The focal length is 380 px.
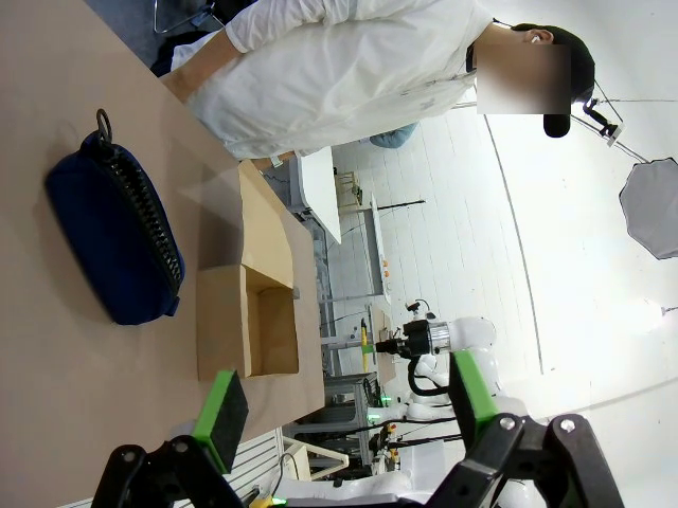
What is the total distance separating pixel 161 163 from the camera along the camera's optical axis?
535 mm

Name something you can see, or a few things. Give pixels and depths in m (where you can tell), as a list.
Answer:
- box [249, 333]
- pouch [111, 238]: 0.344 m

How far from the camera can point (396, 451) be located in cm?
279.3

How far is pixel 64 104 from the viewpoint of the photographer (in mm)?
336

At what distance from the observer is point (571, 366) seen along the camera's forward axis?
3.752 meters

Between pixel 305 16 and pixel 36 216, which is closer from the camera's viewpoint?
pixel 36 216

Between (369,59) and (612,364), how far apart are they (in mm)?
4581

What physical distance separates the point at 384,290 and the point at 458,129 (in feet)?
8.528

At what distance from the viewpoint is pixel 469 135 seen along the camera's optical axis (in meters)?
4.704

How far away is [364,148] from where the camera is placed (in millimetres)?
5035

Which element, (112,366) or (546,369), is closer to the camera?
(112,366)

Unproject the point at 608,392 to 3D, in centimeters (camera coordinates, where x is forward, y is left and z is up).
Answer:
(352.5, -312.8, -155.0)

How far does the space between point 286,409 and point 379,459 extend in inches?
84.59

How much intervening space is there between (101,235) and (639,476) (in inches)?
216.19

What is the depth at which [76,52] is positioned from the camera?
34.7 centimetres

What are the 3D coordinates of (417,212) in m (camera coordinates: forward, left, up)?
(4.643, -0.950, 0.585)

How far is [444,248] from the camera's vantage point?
447.4 cm

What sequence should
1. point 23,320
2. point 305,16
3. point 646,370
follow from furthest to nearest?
point 646,370 > point 305,16 > point 23,320
